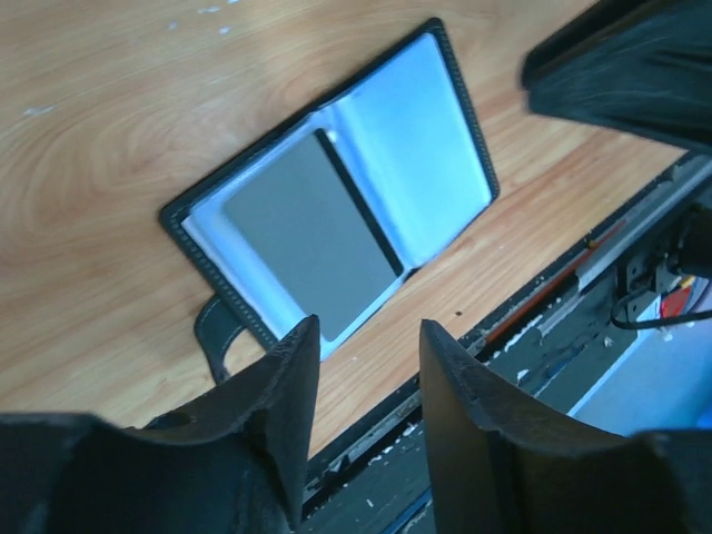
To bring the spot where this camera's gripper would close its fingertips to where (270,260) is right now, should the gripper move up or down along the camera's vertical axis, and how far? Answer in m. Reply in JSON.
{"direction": "up", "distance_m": 0.021}

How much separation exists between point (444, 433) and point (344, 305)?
0.446ft

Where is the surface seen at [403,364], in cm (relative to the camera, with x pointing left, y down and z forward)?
(-2.7, 5.6, 27.8)

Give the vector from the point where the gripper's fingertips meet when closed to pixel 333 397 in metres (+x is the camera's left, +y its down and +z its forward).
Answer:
(0.016, 0.050, 0.106)

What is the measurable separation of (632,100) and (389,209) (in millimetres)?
112

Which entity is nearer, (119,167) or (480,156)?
(119,167)

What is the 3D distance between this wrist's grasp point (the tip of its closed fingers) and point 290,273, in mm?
72

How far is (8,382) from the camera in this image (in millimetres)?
169

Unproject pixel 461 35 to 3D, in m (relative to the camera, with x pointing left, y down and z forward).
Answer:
(-0.052, -0.116, 0.238)

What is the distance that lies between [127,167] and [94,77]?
30mm

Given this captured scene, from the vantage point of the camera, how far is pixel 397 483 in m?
0.305

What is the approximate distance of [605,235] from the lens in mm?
370

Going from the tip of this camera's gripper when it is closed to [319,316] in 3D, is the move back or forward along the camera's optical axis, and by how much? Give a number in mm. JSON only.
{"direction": "forward", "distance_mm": 76}

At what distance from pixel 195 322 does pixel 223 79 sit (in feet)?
0.316

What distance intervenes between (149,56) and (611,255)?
0.359 meters

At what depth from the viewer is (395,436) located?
0.296 m

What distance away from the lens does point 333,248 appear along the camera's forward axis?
21.9 centimetres

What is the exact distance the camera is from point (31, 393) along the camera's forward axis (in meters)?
0.174

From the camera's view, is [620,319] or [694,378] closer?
[620,319]

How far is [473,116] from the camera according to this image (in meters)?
0.249

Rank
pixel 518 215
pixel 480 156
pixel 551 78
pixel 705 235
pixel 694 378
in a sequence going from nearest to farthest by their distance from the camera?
pixel 551 78, pixel 480 156, pixel 518 215, pixel 705 235, pixel 694 378

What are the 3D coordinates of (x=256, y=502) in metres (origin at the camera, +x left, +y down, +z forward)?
(0.013, 0.032, 0.065)

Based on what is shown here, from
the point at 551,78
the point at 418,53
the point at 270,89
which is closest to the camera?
the point at 551,78

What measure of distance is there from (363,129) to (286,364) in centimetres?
13.8

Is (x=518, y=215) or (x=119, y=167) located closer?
(x=119, y=167)

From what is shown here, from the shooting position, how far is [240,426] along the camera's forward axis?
2.73 inches

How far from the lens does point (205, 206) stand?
0.606ft
